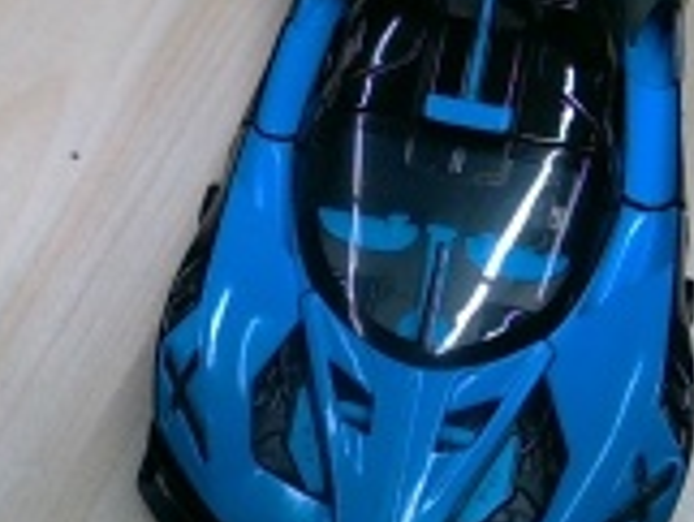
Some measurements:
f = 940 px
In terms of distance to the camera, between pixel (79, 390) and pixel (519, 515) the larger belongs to pixel (79, 390).
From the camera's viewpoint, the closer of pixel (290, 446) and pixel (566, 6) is pixel (290, 446).
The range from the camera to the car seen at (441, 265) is 128 mm.
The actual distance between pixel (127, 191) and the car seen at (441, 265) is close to 61 mm.
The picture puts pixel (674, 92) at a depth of 146 mm.
